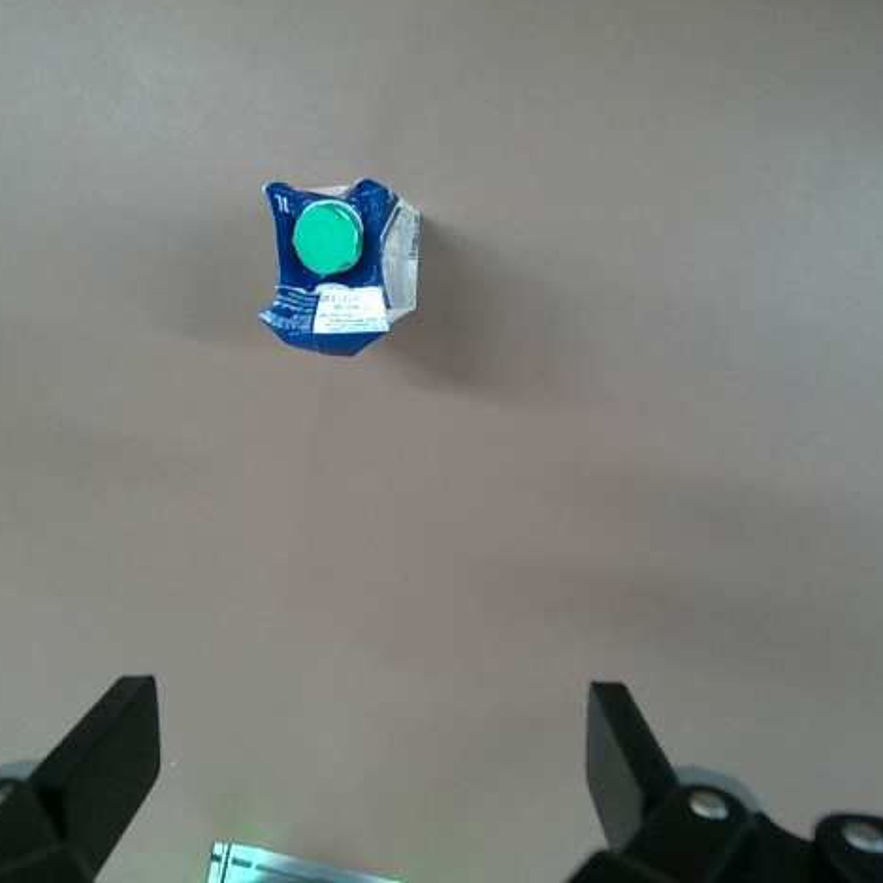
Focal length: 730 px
the milk at [336, 264] above/below tool axis (wrist cam) (inches; use signs: + is down) = -5
range to the milk at [336, 264] (inches) = 13
fingertip-to-milk at [336, 264] lateral offset (inches; count left as positive) = 1
